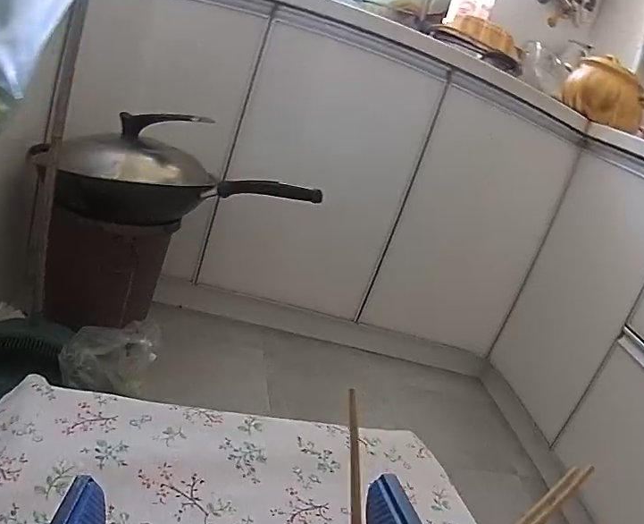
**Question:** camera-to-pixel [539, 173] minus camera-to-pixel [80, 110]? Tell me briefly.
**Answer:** 0.24 m behind.

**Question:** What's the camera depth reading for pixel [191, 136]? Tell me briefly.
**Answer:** Roughly 1.11 m from the viewpoint.

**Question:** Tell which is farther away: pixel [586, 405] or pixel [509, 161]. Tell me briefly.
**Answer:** pixel [509, 161]

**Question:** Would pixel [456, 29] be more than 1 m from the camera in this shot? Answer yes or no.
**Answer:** yes

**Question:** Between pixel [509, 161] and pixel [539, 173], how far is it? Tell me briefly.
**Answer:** It's about 0.09 m.

